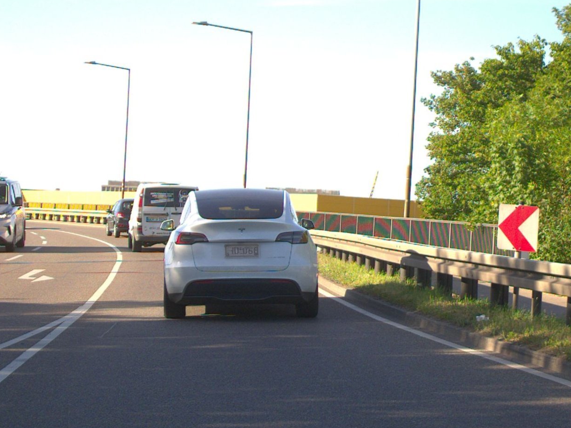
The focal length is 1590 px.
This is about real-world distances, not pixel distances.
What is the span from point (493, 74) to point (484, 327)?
24.7m

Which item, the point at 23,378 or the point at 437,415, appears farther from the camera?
the point at 23,378

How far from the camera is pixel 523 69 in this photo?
4032cm

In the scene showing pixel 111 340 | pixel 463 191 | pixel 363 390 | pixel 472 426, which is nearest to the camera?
pixel 472 426

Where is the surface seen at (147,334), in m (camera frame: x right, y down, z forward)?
(-1.55, 1.35, 17.88)

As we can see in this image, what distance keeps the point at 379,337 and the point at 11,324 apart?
469 centimetres

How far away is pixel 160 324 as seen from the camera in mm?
19288

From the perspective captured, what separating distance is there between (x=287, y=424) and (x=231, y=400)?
1482mm

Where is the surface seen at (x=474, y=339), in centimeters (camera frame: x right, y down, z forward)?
(198, 131, 1668)

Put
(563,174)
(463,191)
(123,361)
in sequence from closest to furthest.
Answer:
(123,361), (563,174), (463,191)

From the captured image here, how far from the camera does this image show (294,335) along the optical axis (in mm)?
17658

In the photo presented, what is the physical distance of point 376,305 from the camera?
2201 cm

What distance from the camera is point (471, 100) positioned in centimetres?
4341

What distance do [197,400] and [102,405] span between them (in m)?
0.74

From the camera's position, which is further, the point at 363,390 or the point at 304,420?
the point at 363,390

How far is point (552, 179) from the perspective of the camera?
28746 millimetres

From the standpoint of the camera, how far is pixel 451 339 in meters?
17.2

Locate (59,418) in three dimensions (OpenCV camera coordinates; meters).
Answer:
(-1.57, 1.41, 11.02)

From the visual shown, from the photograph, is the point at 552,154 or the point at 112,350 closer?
the point at 112,350

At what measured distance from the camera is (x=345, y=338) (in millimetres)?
17285

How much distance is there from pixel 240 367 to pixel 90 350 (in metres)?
2.13

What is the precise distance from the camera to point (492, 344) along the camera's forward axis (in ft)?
52.1

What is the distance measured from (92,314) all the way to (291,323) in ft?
10.0
